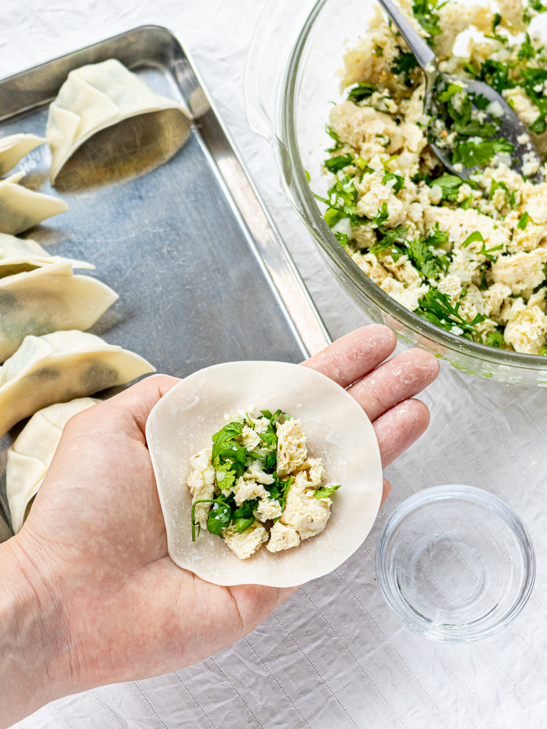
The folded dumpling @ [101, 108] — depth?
0.454 meters
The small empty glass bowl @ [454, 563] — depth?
0.451 meters
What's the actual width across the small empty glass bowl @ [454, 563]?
0.076 meters
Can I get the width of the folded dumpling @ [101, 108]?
0.064 meters
